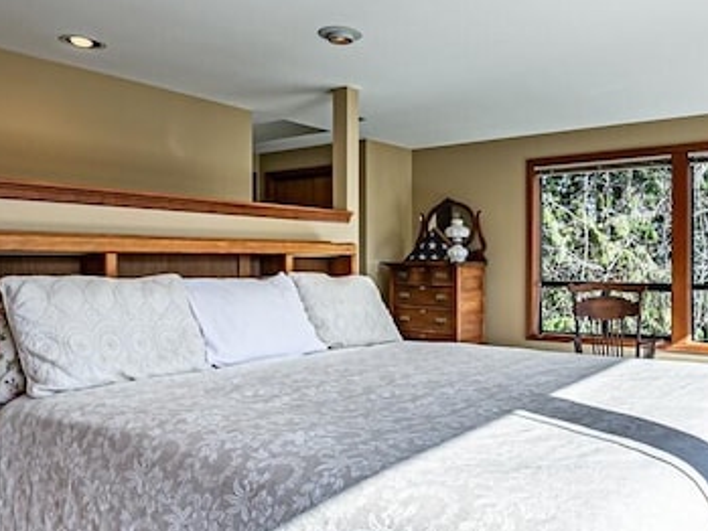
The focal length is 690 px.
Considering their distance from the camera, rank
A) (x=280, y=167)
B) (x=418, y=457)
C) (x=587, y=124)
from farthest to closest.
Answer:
(x=280, y=167), (x=587, y=124), (x=418, y=457)

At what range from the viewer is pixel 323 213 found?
4.08 m

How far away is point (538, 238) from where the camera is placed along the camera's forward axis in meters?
5.80

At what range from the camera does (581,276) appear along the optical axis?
5.56 m

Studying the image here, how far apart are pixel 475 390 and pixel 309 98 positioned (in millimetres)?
2814

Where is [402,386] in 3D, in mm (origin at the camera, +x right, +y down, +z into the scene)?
(170, 411, 2319)

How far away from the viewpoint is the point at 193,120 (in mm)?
4570

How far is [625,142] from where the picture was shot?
5185 millimetres

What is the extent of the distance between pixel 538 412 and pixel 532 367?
0.78m

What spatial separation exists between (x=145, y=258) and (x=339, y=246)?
1150 mm

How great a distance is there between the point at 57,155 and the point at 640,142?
3.95 metres

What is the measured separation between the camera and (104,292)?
2.64 m

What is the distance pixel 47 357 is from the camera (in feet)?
7.78

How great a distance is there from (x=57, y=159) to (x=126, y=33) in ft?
2.97

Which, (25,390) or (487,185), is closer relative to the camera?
(25,390)

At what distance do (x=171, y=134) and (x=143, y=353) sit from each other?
2.19 metres

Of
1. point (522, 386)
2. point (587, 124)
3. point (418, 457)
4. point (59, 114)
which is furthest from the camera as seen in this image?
point (587, 124)

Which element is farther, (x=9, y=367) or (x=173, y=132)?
(x=173, y=132)

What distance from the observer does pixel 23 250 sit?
276 centimetres

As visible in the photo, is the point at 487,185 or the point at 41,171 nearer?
the point at 41,171

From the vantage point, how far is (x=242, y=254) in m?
3.71

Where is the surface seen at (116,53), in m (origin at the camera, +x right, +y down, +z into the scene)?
(-1.18, -1.07, 3.75)

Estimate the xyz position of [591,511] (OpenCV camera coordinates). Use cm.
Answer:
(42, 44, 116)
